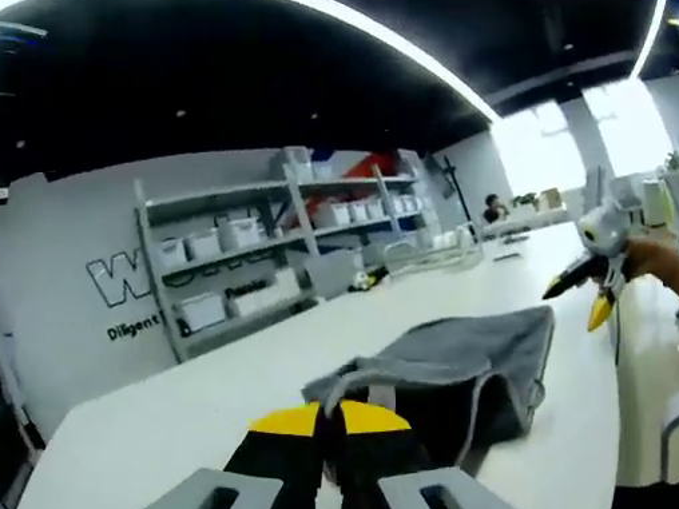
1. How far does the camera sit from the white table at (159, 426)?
40.0 centimeters.
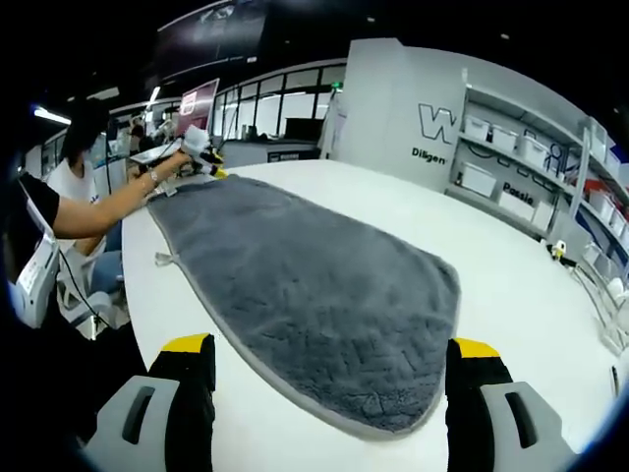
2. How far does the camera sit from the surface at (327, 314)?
21.0 centimeters.
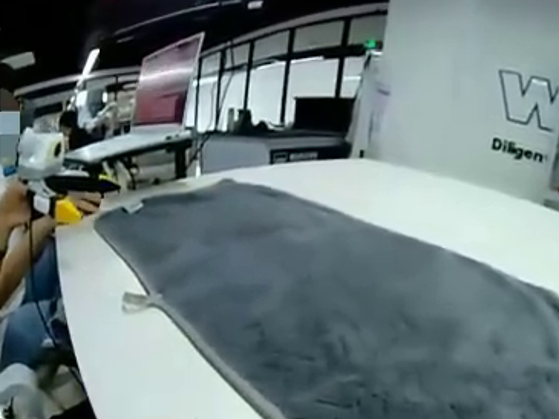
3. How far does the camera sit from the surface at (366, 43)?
357.5 centimeters.
